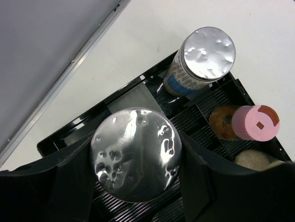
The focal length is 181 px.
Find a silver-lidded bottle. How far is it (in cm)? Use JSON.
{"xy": [135, 155], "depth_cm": 10.4}
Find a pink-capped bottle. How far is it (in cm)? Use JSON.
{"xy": [255, 122], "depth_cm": 22.8}
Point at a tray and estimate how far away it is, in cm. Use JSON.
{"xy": [133, 100], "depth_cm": 33.0}
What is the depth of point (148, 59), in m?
0.340
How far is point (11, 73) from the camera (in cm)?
26.9
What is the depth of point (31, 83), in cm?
32.4
